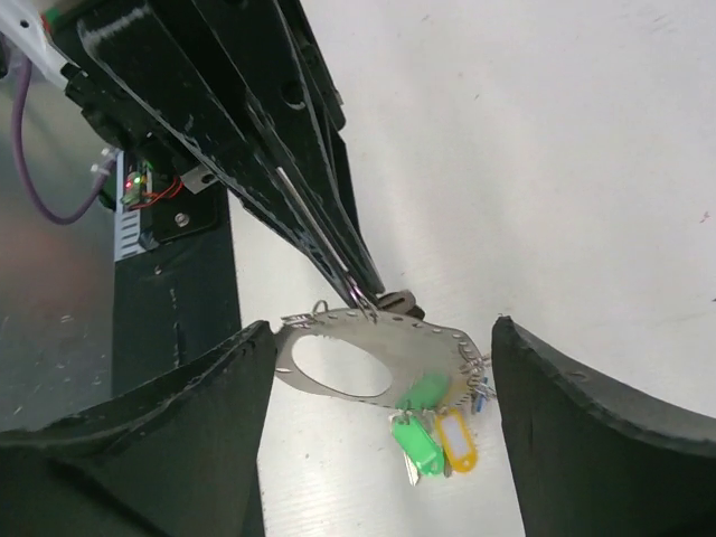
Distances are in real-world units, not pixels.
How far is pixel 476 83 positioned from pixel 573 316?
261 millimetres

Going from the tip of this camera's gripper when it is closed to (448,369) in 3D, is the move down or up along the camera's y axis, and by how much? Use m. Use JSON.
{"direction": "down", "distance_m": 0.027}

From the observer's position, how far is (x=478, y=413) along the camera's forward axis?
35.9 cm

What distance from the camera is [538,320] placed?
37.8cm

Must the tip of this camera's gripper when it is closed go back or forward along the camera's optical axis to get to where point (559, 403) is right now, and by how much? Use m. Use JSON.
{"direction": "back", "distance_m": 0.062}

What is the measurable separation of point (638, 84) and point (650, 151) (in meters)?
0.08

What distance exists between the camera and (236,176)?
162mm

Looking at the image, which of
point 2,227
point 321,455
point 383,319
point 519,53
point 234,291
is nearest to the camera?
point 383,319

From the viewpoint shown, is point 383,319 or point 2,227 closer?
point 383,319

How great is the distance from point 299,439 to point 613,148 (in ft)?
1.23

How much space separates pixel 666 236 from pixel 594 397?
370 mm

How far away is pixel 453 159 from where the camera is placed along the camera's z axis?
1.502ft

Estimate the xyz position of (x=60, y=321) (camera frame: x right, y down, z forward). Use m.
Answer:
(-0.289, 0.052, 0.485)

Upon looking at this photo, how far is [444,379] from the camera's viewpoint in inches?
8.80

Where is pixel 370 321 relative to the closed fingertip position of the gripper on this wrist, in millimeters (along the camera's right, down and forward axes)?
(-3, 1, 37)

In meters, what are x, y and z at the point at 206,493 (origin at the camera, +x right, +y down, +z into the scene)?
(-0.028, 0.043, 0.092)

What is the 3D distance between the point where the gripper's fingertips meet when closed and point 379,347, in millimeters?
53

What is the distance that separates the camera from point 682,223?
0.38 m

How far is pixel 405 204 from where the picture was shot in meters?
0.45

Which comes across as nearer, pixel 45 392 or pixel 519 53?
pixel 45 392

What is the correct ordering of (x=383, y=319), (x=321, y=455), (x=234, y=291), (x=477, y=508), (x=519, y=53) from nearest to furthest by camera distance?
(x=383, y=319)
(x=477, y=508)
(x=321, y=455)
(x=234, y=291)
(x=519, y=53)

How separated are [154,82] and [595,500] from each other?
0.15m

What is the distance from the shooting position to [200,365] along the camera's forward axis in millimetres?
105

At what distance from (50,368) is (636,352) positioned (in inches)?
20.13

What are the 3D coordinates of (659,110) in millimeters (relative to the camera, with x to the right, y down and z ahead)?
(280, -147, 430)

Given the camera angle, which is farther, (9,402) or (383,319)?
(9,402)

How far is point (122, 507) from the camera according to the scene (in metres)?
0.06
